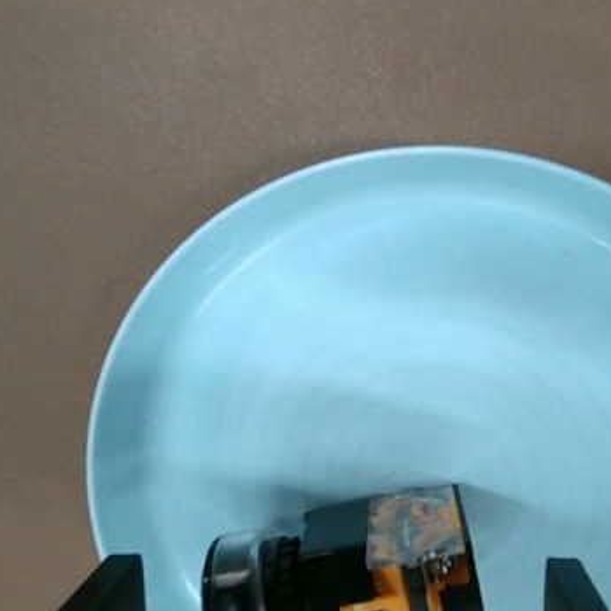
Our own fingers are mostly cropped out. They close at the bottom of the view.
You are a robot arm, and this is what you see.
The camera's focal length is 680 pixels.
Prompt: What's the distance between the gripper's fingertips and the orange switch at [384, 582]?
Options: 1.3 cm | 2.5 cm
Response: 1.3 cm

